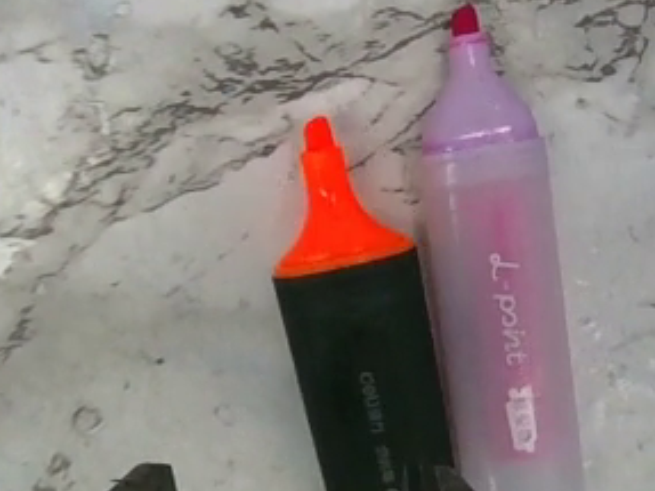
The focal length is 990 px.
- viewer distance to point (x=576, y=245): 19.6 centimeters
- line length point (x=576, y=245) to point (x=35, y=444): 11.8 centimeters
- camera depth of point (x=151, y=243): 19.8 centimeters
